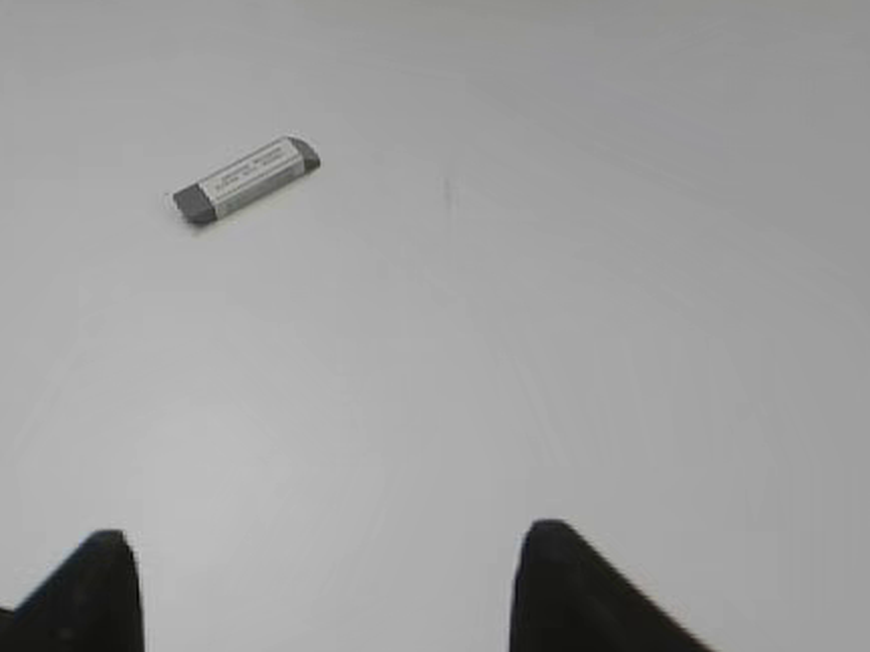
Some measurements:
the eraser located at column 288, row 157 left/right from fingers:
1.2 centimetres to the left
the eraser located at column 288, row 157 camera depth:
41.3 centimetres
